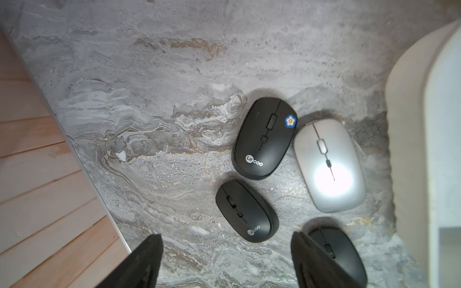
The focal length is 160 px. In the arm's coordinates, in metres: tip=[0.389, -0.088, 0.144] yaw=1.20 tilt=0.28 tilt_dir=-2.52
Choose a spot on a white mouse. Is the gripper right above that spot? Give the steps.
White mouse: pixel (327, 159)
Going straight down, the gripper lands at: (247, 163)
Offset right in the image ≈ 0.086 m
Offset up in the image ≈ 0.012 m
Image right, in the arm's axes = (cos(yaw), sin(yaw)) = (cos(1.20), sin(1.20)) = (0.362, 0.932)
Image up, in the arm's axes = (-sin(yaw), cos(yaw)) = (-0.932, 0.362)
Move = offset right × image right + offset up × image up = 0.086 × (0.362, 0.932) + 0.012 × (-0.932, 0.362) = (0.020, 0.084) m
New position = tip + move = (0.389, -0.088) + (0.020, 0.084) = (0.409, -0.004) m
Length of the move = √(0.020² + 0.084²) = 0.086 m
Lined up (within 0.02 m)? 0.086 ≥ 0.02, so no
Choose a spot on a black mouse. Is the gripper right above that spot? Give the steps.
Black mouse: pixel (268, 127)
Going straight down, the gripper lands at: (247, 163)
Offset right in the image ≈ 0.021 m
Offset up in the image ≈ 0.042 m
Image right, in the arm's axes = (cos(yaw), sin(yaw)) = (cos(1.20), sin(1.20)) = (0.362, 0.932)
Image up, in the arm's axes = (-sin(yaw), cos(yaw)) = (-0.932, 0.362)
Move = offset right × image right + offset up × image up = 0.021 × (0.362, 0.932) + 0.042 × (-0.932, 0.362) = (-0.032, 0.035) m
New position = tip + move = (0.389, -0.088) + (-0.032, 0.035) = (0.357, -0.053) m
Length of the move = √((-0.032)² + 0.035²) = 0.047 m
Lined up (within 0.02 m)? 0.047 ≥ 0.02, so no
